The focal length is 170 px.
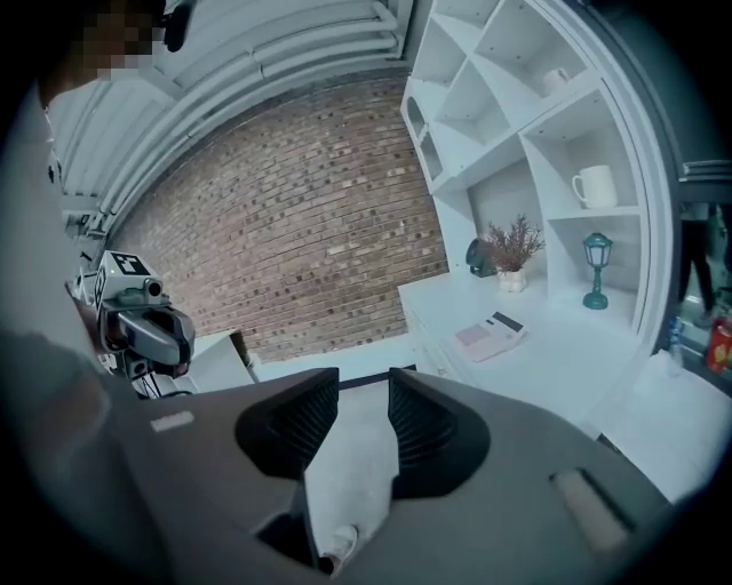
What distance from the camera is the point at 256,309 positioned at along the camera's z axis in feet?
4.07

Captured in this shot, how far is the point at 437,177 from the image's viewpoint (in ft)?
2.67

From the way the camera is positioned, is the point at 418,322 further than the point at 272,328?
No

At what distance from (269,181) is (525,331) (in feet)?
5.15

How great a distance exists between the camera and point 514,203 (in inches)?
26.32

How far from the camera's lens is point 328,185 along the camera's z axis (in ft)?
3.52

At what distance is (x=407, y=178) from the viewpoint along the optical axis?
106.7 centimetres

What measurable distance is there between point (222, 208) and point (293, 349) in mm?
1278

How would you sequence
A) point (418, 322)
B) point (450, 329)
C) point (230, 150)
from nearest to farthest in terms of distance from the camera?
point (450, 329), point (418, 322), point (230, 150)

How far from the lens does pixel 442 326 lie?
0.51 meters

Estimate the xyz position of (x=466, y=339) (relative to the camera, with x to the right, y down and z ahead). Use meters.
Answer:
(0.240, 0.126, 0.373)

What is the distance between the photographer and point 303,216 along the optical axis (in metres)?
1.11

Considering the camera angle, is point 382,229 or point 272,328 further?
point 272,328

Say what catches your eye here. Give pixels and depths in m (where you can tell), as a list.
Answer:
- mug (595, 183)
- teal lantern lamp (595, 272)
- dried plant (511, 249): 0.479 m

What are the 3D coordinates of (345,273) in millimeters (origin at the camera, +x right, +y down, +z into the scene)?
(-137, -95, 1192)

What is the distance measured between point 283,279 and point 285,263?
11.9cm

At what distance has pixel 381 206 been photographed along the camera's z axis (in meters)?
1.10

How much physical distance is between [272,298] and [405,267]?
3.301ft
